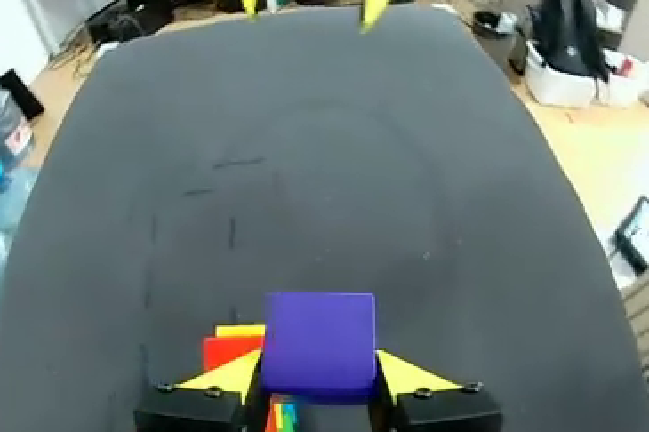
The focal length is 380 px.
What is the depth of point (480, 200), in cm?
36.4
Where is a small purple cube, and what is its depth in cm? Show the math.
Location: (319, 356)
Edges: (264, 347), (374, 347)
Apparent size = 374 − 264 = 110 px
Real size ≈ 3.0 cm
Depth = focal length × real size ÷ apparent size = 380 × 3.0 ÷ 110 = 10.4 cm
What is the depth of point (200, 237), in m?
0.354
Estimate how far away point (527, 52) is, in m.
1.571
